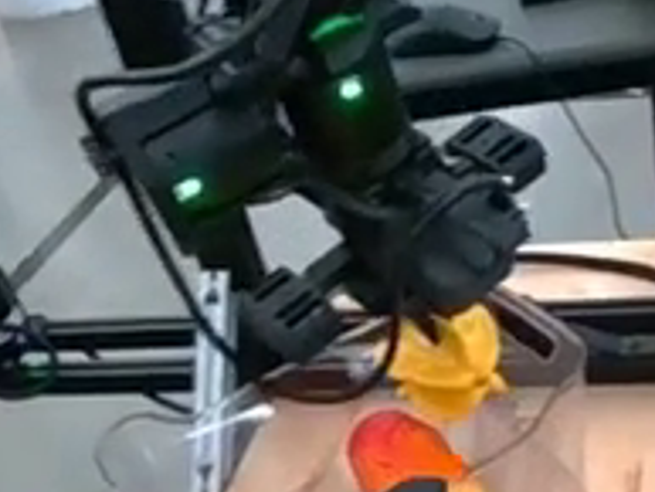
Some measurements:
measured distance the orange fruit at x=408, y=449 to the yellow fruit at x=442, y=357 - 6.9 cm
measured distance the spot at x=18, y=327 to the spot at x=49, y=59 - 347.7 cm
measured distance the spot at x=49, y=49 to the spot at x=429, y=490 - 438.9 cm
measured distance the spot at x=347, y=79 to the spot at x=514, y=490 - 26.4 cm
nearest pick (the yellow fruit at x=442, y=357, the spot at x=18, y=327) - The yellow fruit at x=442, y=357
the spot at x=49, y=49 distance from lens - 431.5 cm
